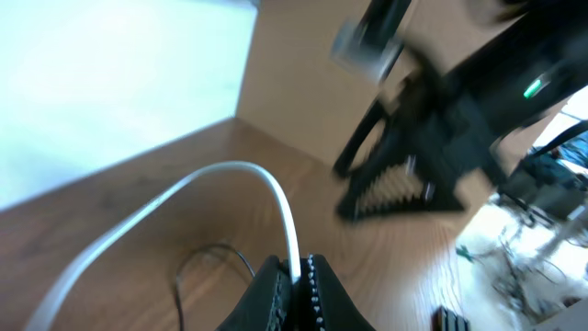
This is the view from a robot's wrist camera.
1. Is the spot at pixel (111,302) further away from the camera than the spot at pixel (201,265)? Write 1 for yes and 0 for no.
0
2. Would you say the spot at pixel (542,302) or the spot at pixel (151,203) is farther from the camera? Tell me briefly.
The spot at pixel (542,302) is further.
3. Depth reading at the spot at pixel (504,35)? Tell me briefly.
About 0.187 metres from the camera.
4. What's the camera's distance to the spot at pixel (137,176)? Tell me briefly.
0.646 metres or so.
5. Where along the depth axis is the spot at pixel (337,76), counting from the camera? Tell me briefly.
Roughly 0.853 metres from the viewpoint.
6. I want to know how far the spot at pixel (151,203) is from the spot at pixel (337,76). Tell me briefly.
Estimated: 0.585 metres.
